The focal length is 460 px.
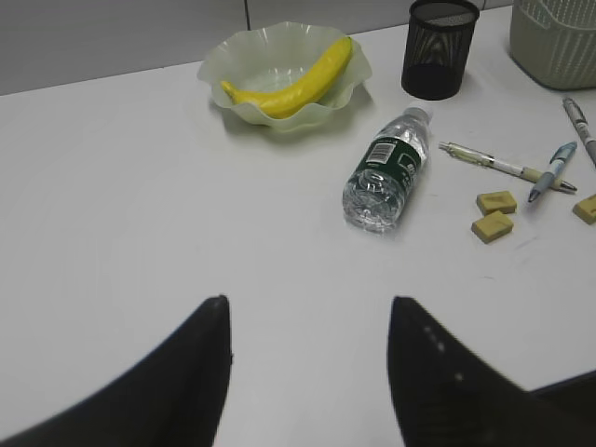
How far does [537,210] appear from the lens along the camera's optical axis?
1.511 feet

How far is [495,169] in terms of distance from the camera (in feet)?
1.650

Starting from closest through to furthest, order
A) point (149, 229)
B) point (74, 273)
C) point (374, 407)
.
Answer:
point (374, 407) < point (74, 273) < point (149, 229)

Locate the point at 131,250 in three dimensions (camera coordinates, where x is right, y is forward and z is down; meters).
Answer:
(-0.162, 0.448, 0.043)

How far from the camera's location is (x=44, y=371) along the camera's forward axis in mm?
368

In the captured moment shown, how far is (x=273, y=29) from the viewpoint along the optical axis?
0.641 meters

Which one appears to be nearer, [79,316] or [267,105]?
[79,316]

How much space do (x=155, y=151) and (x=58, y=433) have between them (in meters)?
0.517

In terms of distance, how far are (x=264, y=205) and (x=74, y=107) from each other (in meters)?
0.327

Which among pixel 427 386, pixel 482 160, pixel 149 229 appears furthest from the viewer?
pixel 482 160

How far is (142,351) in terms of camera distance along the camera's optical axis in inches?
14.78

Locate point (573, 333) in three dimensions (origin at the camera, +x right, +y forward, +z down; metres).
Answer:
(0.220, 0.371, 0.102)

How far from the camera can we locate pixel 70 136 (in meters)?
0.579

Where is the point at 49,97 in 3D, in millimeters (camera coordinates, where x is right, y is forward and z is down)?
(-345, 642, -153)

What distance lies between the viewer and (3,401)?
352mm

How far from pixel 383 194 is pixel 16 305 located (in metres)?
0.343

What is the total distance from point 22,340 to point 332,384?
261 millimetres

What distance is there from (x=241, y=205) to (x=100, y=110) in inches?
10.81

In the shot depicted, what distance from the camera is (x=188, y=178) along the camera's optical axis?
517 mm

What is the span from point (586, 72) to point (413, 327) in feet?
1.955

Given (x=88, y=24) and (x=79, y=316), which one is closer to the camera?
(x=79, y=316)

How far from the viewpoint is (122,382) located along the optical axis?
3.08 inches

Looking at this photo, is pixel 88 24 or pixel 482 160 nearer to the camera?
pixel 482 160
